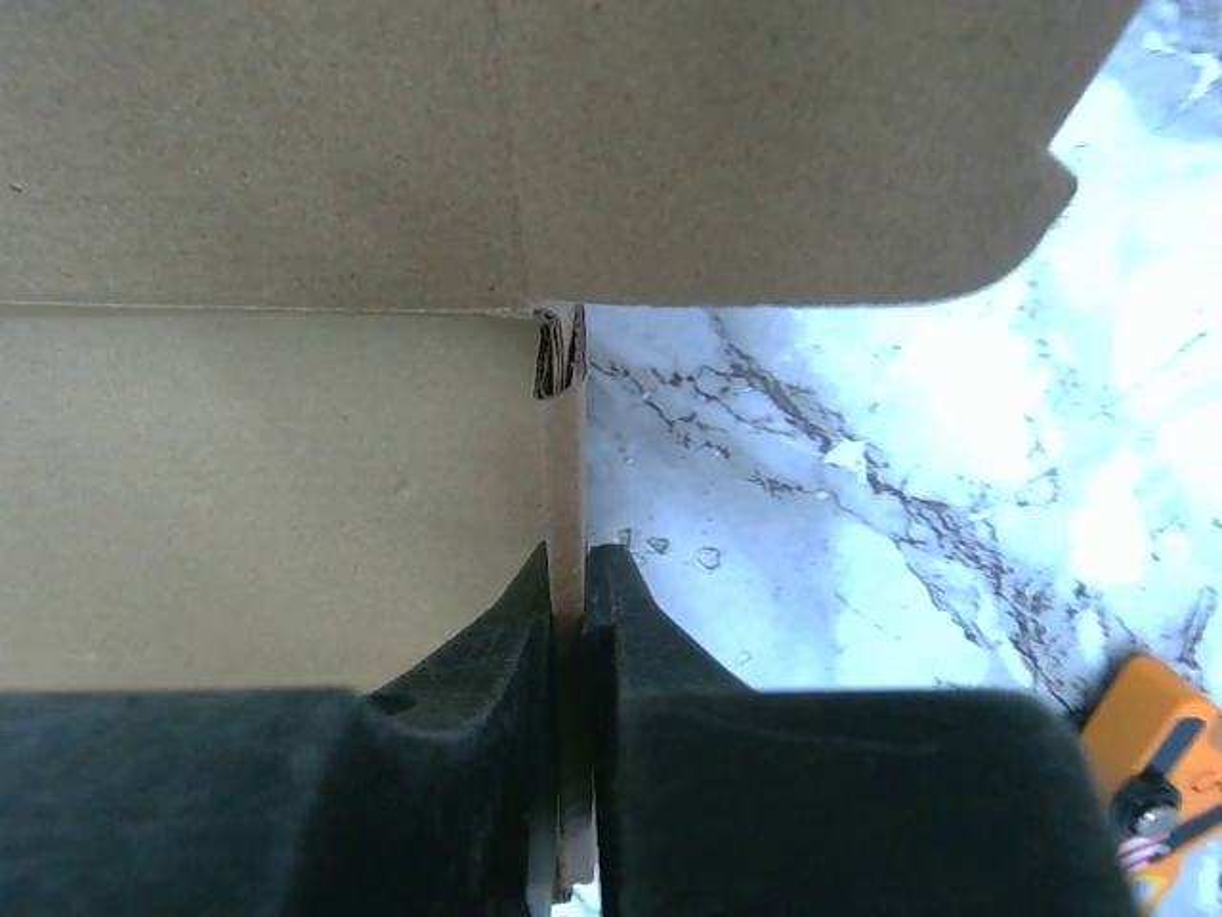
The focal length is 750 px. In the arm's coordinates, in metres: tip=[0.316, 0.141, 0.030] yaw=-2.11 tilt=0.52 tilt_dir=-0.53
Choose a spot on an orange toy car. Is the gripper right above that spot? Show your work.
Orange toy car: at (1152, 736)
Spot straight below the gripper: (580, 554)
Gap right in the image ≈ 0.125 m
Gap up in the image ≈ -0.043 m
Image right, in the arm's axes = (cos(yaw), sin(yaw)) = (cos(-2.11), sin(-2.11)) = (-0.513, -0.858)
Image up, in the arm's axes = (-sin(yaw), cos(yaw)) = (0.858, -0.513)
Move = gap right · image right + gap up · image up = 0.125 · (-0.513, -0.858) + (-0.043) · (0.858, -0.513) = (-0.101, -0.085) m
Target = tip + move = (0.316, 0.141) + (-0.101, -0.085) = (0.215, 0.056) m
Length of the move = √((-0.101)² + (-0.085)²) = 0.132 m
Lined up (within 0.02 m)? 0.132 ≥ 0.02, so no
